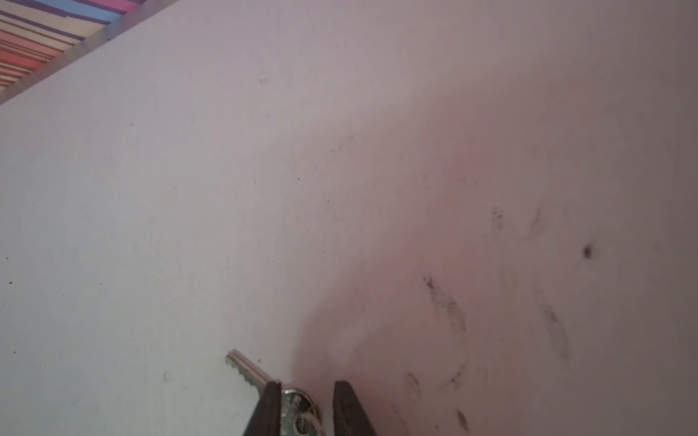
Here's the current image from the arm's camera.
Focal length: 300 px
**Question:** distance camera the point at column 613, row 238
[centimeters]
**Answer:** Approximately 9.0cm.

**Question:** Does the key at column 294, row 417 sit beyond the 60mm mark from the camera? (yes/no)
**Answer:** Yes.

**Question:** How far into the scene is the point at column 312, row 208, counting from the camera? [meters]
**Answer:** Approximately 0.113m.

